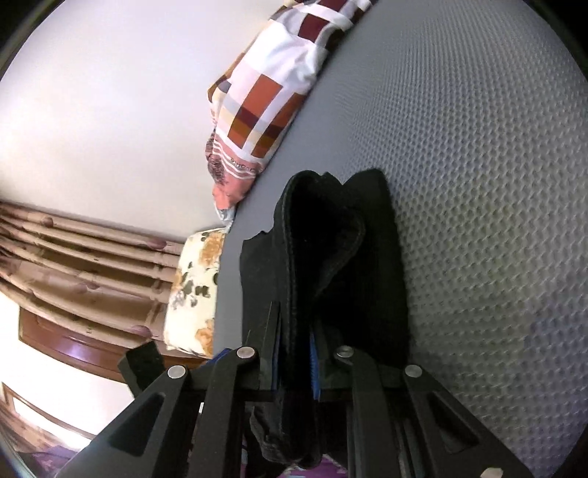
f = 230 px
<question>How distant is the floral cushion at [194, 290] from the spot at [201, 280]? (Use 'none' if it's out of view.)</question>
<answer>The real-world distance between the spot at [201, 280] and the floral cushion at [194, 290] is approximately 0.06 m.</answer>
